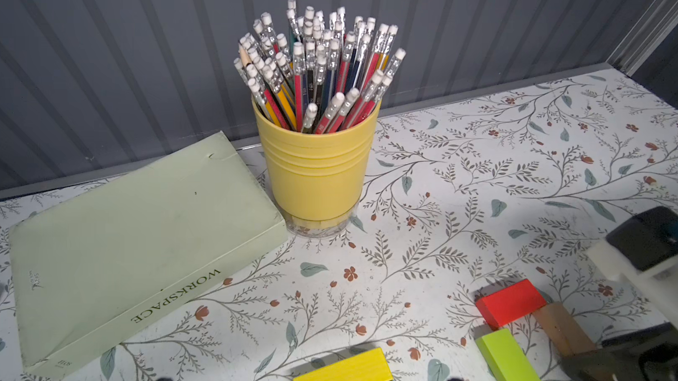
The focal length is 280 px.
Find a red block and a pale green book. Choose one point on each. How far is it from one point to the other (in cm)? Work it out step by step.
Red block: at (518, 300), depth ~ 29.1 cm
Pale green book: at (125, 251), depth ~ 30.6 cm
Gap across the image ~ 42.0 cm
Depth gap = 30.6 - 29.1 = 1.5 cm
Total distance = sqrt(gap across the image**2 + depth gap**2) = sqrt(42.0**2 + 1.5**2) = 42.0 cm
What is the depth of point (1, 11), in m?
0.294
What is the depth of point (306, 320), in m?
0.303
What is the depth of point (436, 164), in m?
0.413
